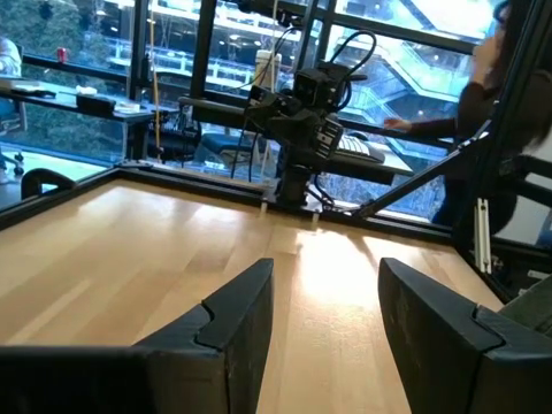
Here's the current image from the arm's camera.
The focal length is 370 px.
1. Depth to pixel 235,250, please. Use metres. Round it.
Looks like 0.57 m.
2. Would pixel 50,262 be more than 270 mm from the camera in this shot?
Yes
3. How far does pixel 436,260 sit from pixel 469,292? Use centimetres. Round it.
About 11 cm apart.
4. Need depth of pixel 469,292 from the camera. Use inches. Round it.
Somewhere near 23 in.
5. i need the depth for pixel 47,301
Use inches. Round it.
About 15 in from the camera.
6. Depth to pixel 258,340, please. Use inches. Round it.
3 in or so.
